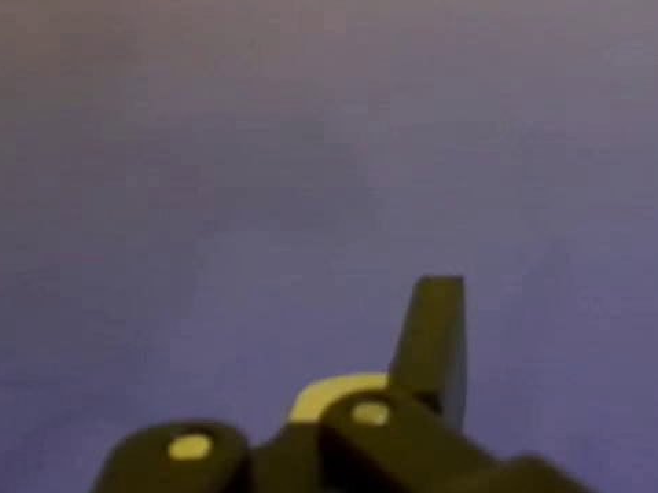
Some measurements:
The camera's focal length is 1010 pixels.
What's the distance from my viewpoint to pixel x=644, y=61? about 60.8 cm
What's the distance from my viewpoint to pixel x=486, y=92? about 61.8 cm
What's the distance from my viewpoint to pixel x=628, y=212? about 48.8 cm
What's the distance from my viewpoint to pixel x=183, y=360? about 48.2 cm
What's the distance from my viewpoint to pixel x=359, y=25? about 74.2 cm
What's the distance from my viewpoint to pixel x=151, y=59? about 76.2 cm
